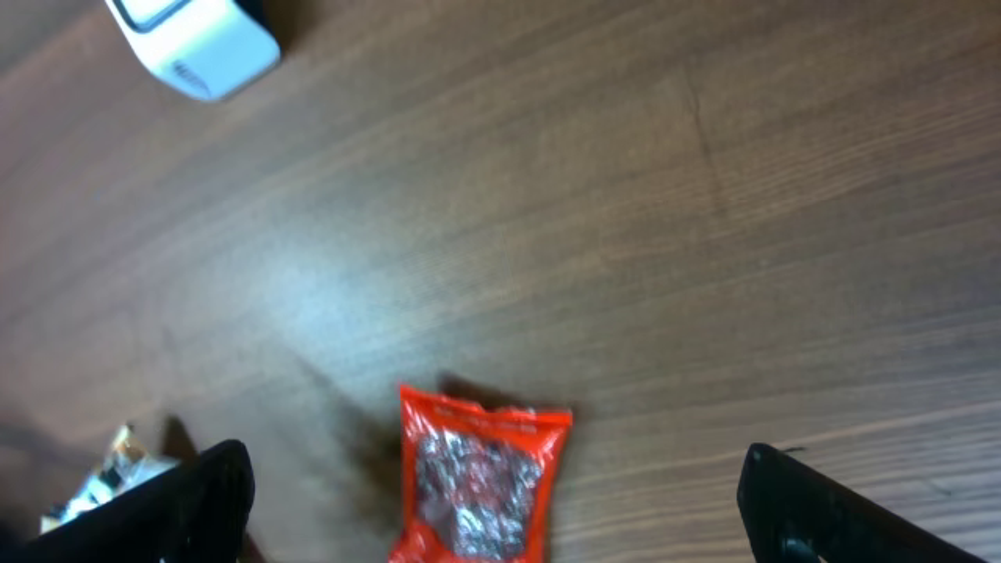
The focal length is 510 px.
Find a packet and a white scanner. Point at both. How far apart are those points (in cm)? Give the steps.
Packet: at (480, 454), depth ≈ 31.3 cm
White scanner: at (204, 44), depth ≈ 35.7 cm
Offset across the image ≈ 33.9 cm
Depth offset = 35.7 - 31.3 = 4.4 cm
Distance = √(offset across the image² + depth offset²) = √(33.9² + 4.4²) = 34.2 cm
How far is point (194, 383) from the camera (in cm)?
41.8
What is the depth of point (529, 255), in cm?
32.8
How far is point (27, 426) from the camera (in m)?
0.485
